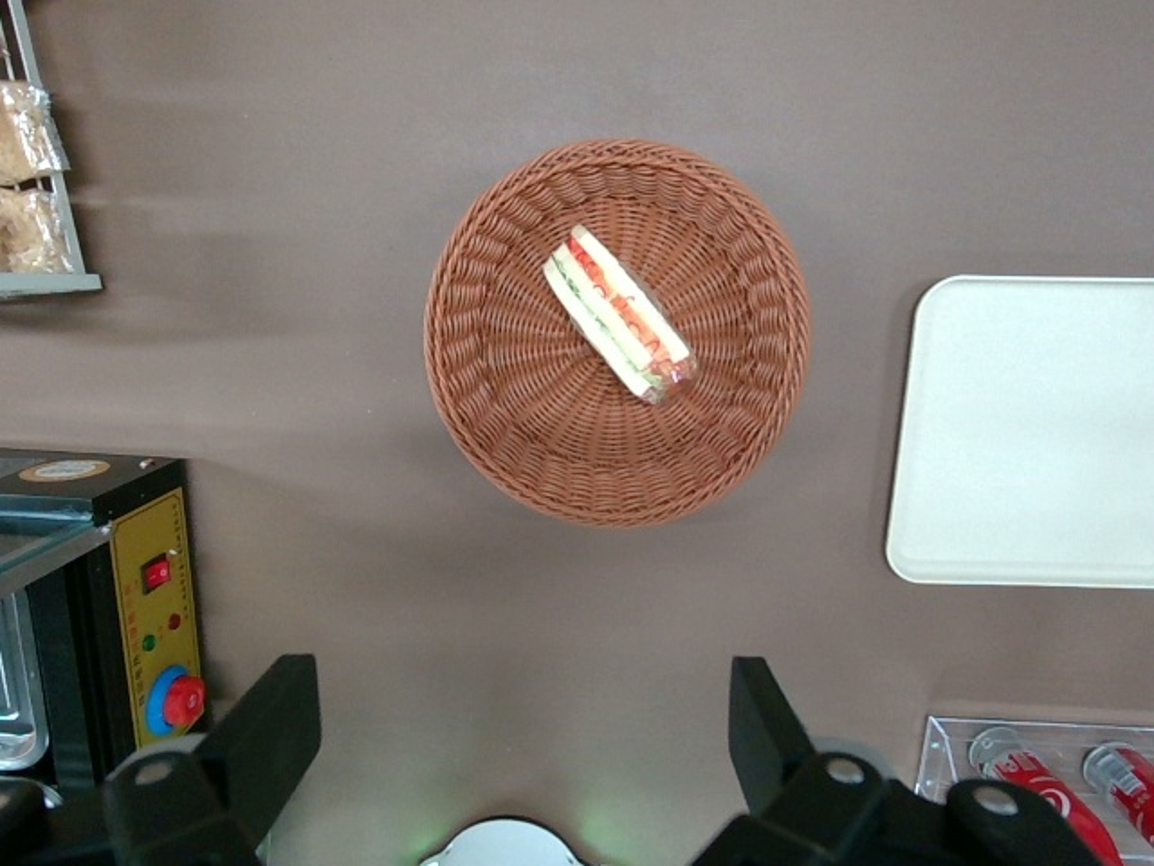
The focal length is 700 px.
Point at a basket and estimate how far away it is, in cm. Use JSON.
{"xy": [531, 401], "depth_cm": 58.8}
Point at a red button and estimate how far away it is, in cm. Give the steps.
Pixel: (186, 693)
Opposite edges: (180, 727), (187, 675)
Apparent size = sqrt((187 - 180)^2 + (727 - 675)^2) = 52 px
Physical size: about 4.3 cm
Depth = focal length * physical size / apparent size = 700 * 4.3 / 52 = 57.9 cm
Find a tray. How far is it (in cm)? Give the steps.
Pixel: (1023, 479)
Opposite edges: (1020, 583), (1025, 278)
Apparent size = sqrt((1025 - 1020)^2 + (583 - 278)^2) = 305 px
Physical size: about 26.6 cm
Depth = focal length * physical size / apparent size = 700 * 26.6 / 305 = 61.0 cm
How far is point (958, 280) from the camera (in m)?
0.557
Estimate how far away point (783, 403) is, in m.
0.537
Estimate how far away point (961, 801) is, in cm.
9.6
